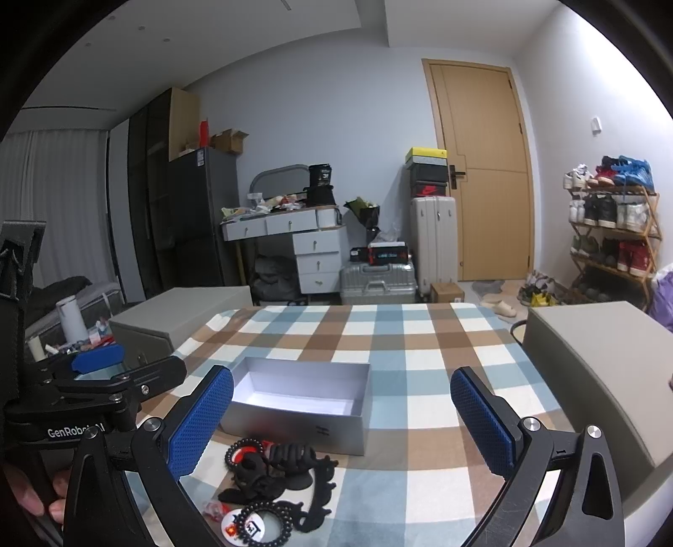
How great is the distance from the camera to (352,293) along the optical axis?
5.362 ft

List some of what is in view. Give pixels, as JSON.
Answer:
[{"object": "grey box", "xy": [597, 370]}]

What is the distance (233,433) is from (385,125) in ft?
7.64

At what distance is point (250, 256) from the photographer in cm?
230.9

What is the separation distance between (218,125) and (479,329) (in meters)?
2.90

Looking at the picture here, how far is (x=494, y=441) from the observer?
0.212 ft

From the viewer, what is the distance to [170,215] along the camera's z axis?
6.564 feet

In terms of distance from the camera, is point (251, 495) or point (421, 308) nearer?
point (251, 495)

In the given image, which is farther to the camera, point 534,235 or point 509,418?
point 534,235

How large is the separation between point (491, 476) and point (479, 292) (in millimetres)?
1957

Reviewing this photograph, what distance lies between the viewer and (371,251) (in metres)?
1.57

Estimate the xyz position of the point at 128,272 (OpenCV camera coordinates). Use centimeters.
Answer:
(-258.0, -24.1, 230.4)

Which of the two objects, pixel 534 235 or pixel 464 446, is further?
pixel 534 235

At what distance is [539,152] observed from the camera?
1.59 meters

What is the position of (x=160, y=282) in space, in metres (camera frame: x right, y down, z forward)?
(-1.980, -0.104, 2.283)

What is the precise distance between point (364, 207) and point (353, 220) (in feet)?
0.85

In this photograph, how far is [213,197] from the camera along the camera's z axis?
1872 millimetres

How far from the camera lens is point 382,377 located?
0.38 meters
